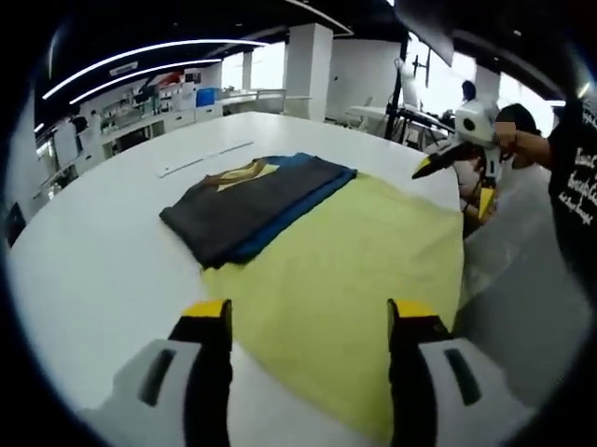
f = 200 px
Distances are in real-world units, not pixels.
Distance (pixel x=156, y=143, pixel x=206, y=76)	712.1 cm
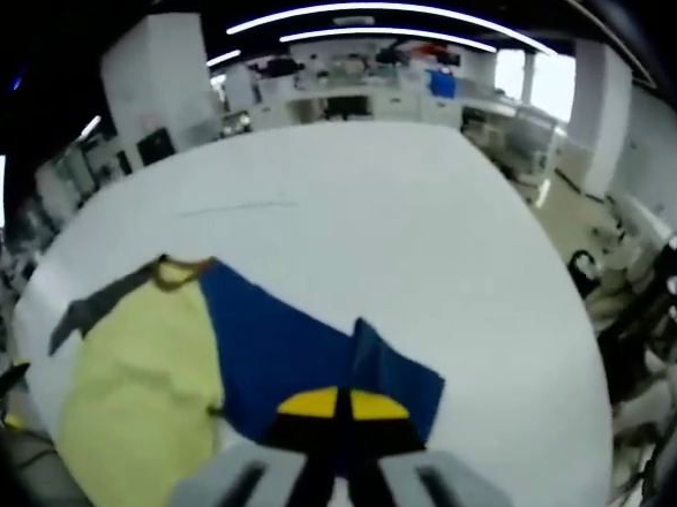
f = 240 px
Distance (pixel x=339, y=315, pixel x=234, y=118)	360.4 cm
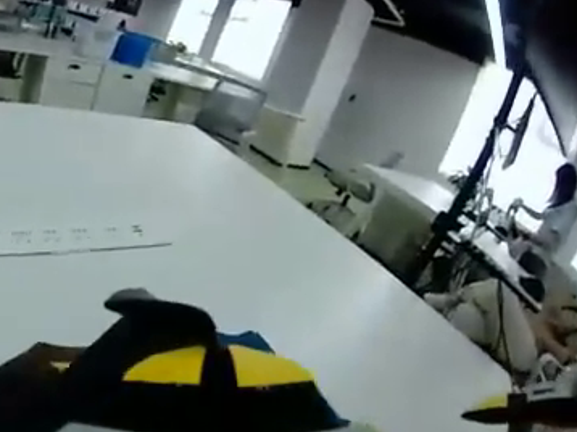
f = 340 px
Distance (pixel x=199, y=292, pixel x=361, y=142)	490.3 cm
